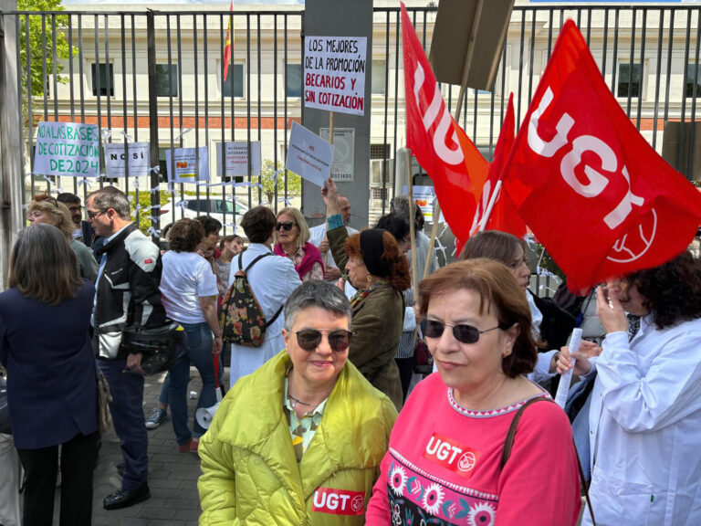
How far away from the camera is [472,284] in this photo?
1.97 metres

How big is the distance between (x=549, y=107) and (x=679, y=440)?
4.90 feet

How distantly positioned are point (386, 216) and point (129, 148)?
12.6 feet

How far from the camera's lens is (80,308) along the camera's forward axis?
379 centimetres

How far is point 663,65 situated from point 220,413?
1918 cm

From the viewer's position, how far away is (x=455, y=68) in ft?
15.2

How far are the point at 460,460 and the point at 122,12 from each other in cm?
730

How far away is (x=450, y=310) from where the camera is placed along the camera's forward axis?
1.96 meters

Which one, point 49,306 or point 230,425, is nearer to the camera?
point 230,425

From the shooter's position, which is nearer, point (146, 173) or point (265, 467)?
point (265, 467)

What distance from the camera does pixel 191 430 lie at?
610 cm

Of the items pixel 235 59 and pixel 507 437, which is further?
pixel 235 59

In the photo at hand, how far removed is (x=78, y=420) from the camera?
379cm

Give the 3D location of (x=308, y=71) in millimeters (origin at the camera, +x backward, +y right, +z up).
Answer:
(-6145, -371, 1706)

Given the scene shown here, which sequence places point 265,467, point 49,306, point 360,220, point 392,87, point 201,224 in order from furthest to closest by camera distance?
1. point 392,87
2. point 360,220
3. point 201,224
4. point 49,306
5. point 265,467

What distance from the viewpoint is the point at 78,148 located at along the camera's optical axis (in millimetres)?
7613

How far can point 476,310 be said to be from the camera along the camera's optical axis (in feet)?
6.38

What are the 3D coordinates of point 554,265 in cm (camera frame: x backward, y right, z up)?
(-545, 161, -2)

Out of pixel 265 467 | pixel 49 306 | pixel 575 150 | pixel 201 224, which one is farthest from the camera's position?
pixel 201 224

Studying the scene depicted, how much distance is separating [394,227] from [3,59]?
18.1 feet

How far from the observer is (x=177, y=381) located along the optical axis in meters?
5.48

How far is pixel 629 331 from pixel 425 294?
4.62ft

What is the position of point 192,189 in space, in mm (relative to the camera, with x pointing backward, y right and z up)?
(-21703, -4991, 2316)
